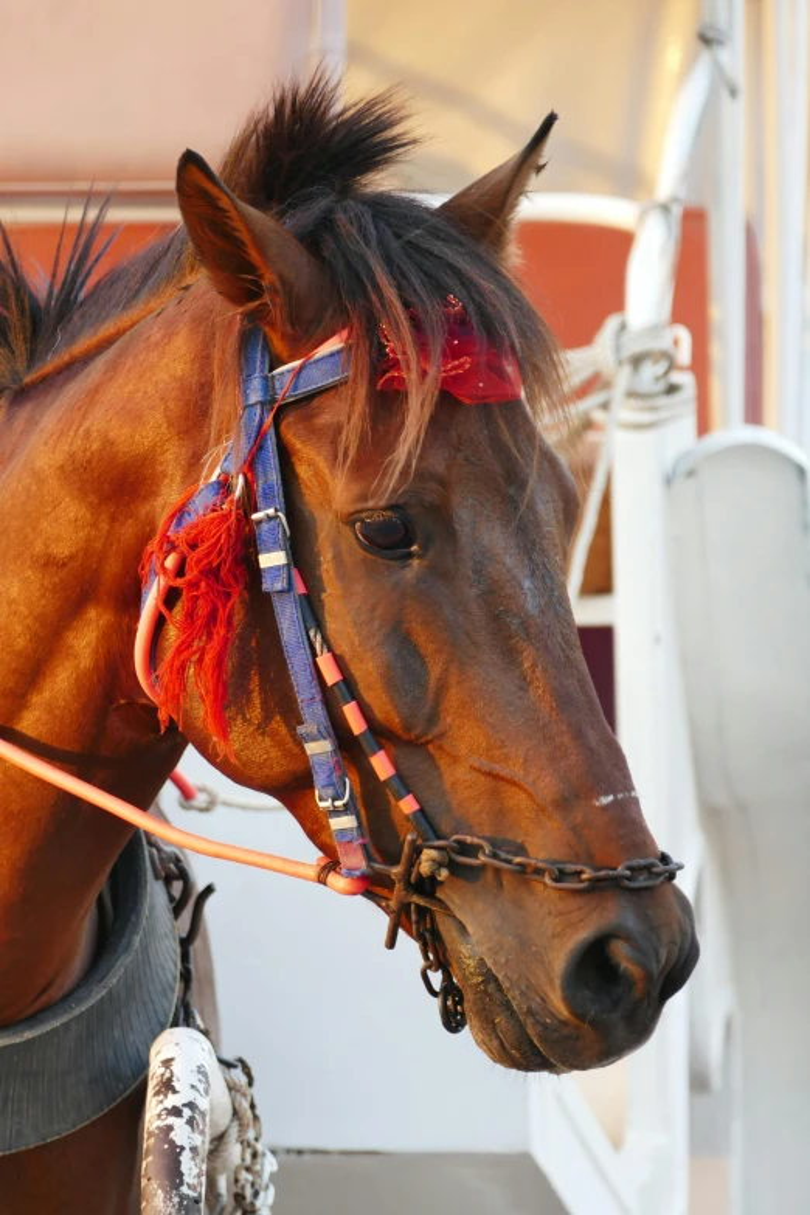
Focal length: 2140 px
longer object the red tassel at pixel (x=202, y=609) vs the bridle at pixel (x=325, y=664) = bridle
the bridle at pixel (x=325, y=664) depth value (feet) = 4.3
